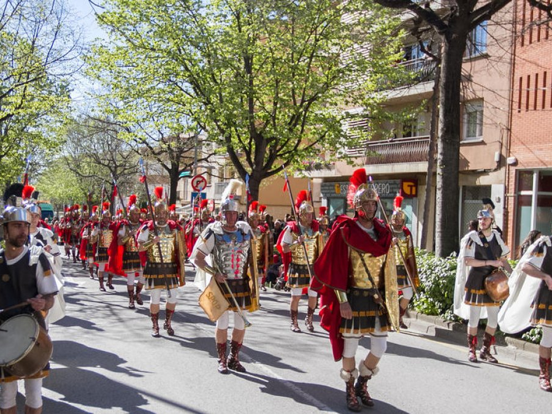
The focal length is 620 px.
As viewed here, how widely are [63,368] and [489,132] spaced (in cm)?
1786

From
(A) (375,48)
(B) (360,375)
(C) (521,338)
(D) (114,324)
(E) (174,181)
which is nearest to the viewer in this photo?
(B) (360,375)

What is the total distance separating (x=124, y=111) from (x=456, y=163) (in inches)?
510

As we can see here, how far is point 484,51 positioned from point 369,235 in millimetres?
18299

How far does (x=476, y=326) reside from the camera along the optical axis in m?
8.29

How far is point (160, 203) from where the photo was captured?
10.2 meters

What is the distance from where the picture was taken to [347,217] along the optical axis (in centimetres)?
615

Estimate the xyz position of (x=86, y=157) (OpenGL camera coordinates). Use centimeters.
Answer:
(-1309, 343, -4225)

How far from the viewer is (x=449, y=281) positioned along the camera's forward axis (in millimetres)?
10393

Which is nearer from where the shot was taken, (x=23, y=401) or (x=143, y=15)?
(x=23, y=401)

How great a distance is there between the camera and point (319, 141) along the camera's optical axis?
2124 centimetres

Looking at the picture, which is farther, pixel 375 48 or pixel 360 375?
pixel 375 48

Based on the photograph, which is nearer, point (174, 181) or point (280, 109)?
point (280, 109)

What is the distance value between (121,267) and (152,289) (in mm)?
3544

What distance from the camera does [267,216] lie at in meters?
18.2

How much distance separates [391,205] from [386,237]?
2073 cm

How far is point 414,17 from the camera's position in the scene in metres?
14.7

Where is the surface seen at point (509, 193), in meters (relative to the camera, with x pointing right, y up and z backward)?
(7.67, 0.44, -20.70)

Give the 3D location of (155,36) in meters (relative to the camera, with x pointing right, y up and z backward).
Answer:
(-3.91, 5.54, -19.99)

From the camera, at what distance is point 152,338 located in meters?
9.22

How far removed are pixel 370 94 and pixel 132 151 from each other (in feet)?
63.3

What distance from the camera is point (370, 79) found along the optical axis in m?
21.0

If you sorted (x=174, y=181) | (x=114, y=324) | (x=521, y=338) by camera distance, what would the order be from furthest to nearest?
(x=174, y=181) > (x=114, y=324) > (x=521, y=338)
